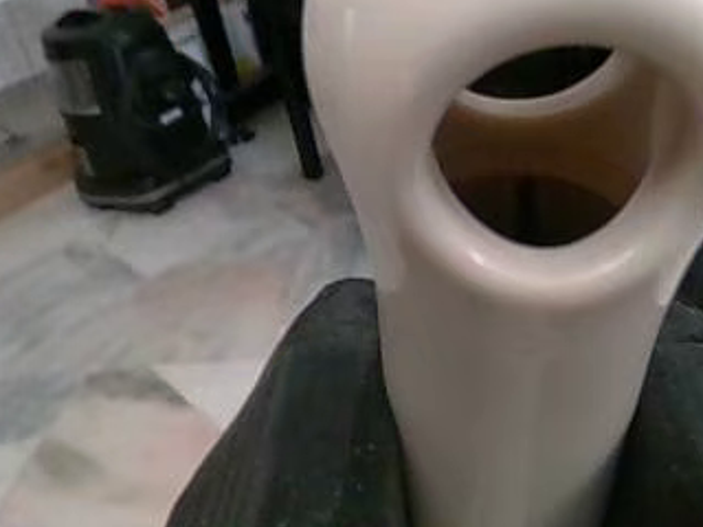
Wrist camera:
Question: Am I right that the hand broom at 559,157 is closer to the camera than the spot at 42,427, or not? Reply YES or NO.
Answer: YES

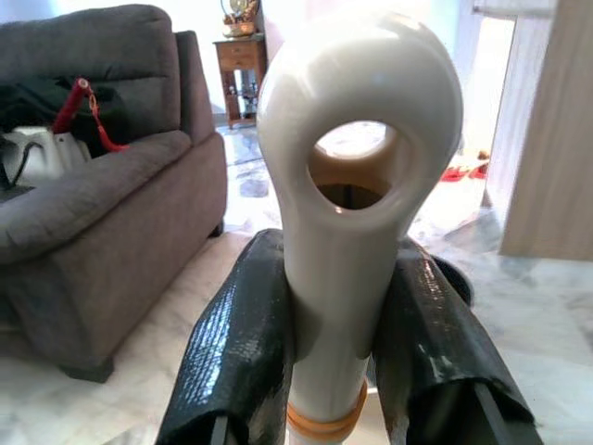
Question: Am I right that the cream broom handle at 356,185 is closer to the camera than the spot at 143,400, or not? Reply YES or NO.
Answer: YES

